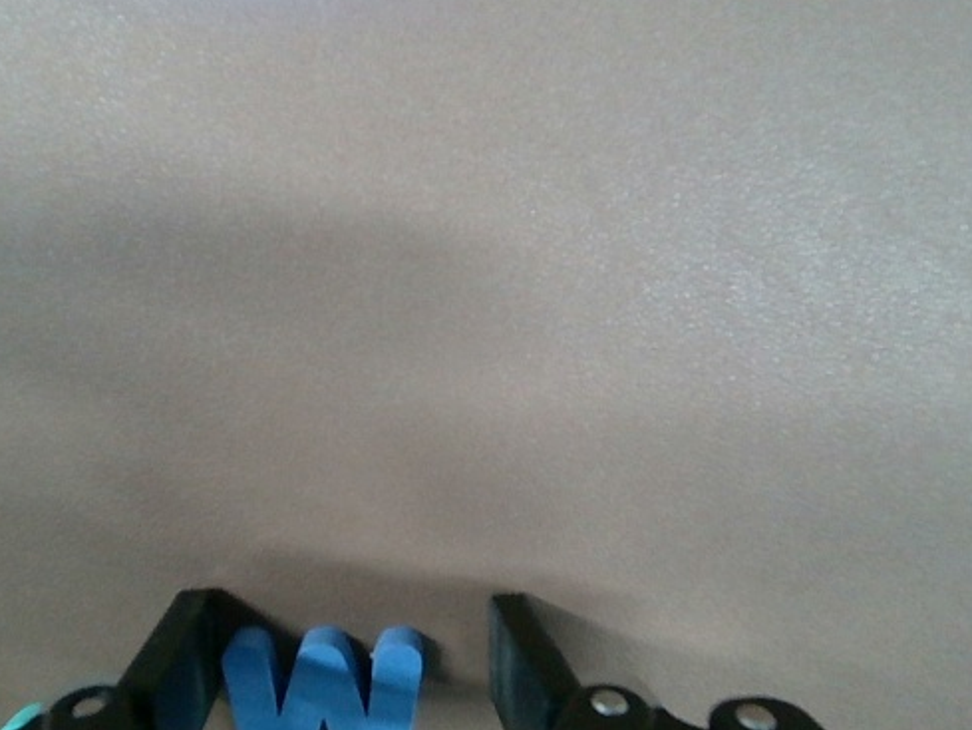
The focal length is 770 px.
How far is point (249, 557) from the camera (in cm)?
15.1
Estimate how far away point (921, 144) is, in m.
0.137
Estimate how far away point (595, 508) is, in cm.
14.7
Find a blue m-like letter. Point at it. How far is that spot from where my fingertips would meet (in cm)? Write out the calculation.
Where the fingertips would meet: pixel (357, 619), depth ~ 16.4 cm
Blue m-like letter: pixel (326, 693), depth ~ 14.7 cm
Ahead = object depth - fingertip depth = 14.7 - 16.4 = -1.7 cm
Right of the fingertips ~ -0.5 cm
Down from the fingertips ~ 0.8 cm
Straight-line distance = sqrt(ahead**2 + right**2 + down**2) = sqrt((-1.7)**2 + (-0.5)**2 + 0.8**2) = 1.9 cm
